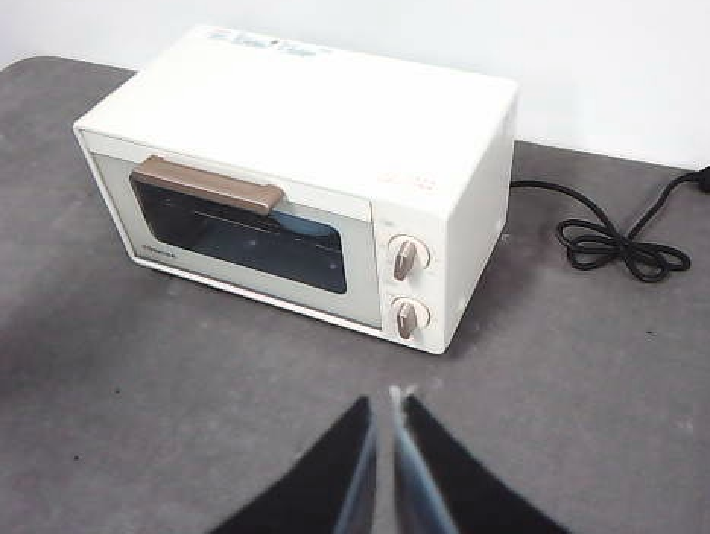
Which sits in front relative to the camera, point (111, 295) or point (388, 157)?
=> Point (388, 157).
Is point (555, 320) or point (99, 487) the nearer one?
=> Point (99, 487).
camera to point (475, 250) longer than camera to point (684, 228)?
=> No.
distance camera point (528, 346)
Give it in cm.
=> 67.3 centimetres.
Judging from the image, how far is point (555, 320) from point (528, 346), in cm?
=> 4.6 centimetres.
